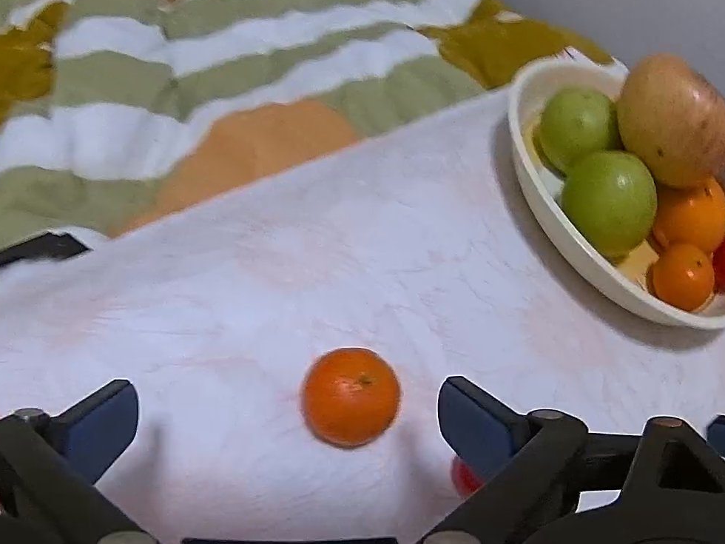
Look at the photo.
**The loose mandarin at (351,396): how wide? Report lengths in inches.**
approximately 1.4 in

**From the camera's point of view, which is nearer: the bench at (217,280) or the loose mandarin at (351,396)?**
the loose mandarin

